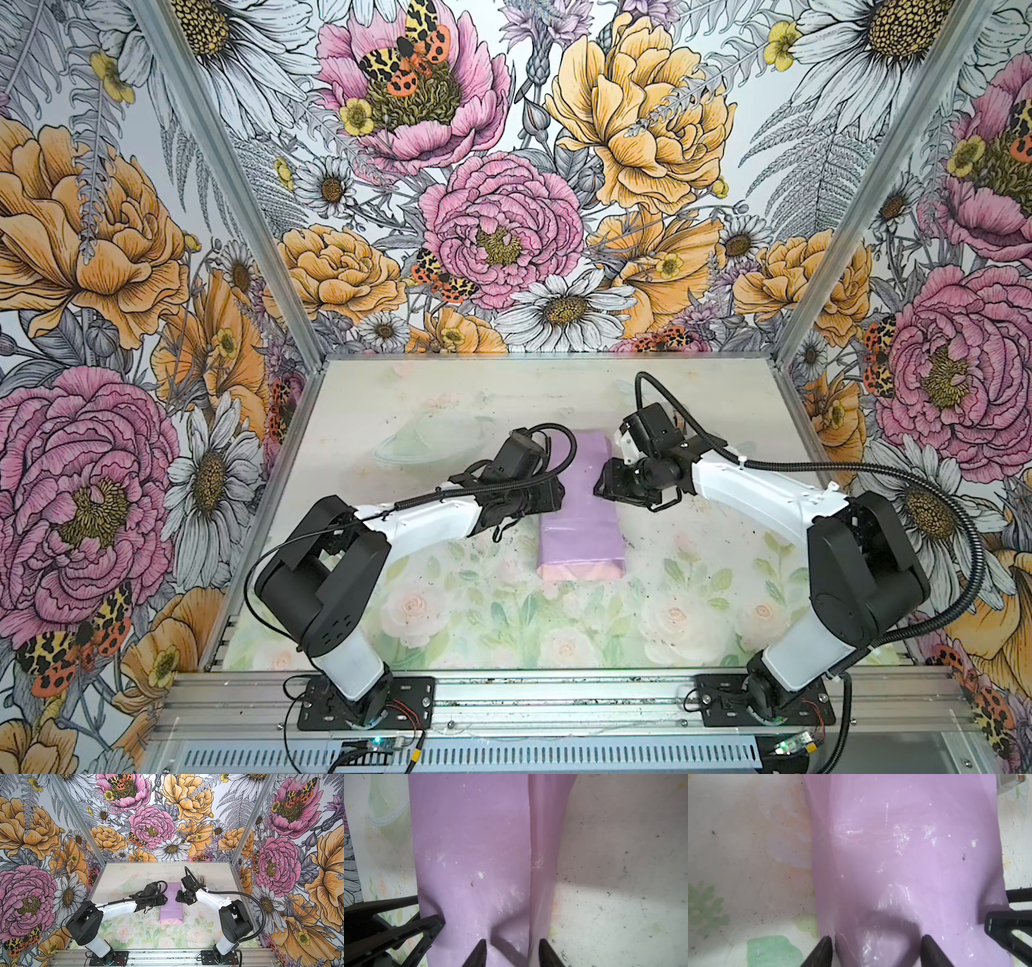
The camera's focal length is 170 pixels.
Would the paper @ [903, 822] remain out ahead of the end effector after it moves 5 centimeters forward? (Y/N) N
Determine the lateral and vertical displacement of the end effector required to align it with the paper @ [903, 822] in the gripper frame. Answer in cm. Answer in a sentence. It needs 1.4 centimeters right and 6.0 centimeters up.
